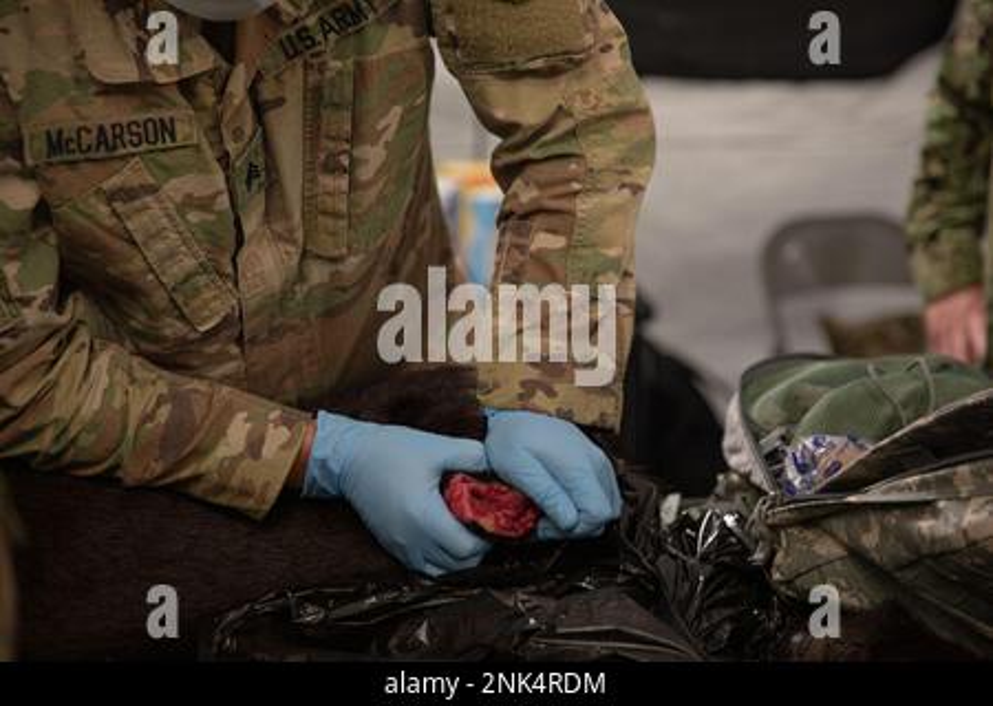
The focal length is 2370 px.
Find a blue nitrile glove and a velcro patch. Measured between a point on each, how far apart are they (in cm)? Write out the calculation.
Blue nitrile glove: pixel (398, 488), depth ≈ 166.9 cm
Velcro patch: pixel (109, 137), depth ≈ 170.5 cm
Gap across the image ≈ 32.7 cm
Depth gap = 170.5 - 166.9 = 3.6 cm
Total distance = √(gap across the image² + depth gap²) = √(32.7² + 3.6²) = 32.9 cm
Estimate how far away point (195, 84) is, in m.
1.72
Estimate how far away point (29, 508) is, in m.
1.70
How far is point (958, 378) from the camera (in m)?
1.75
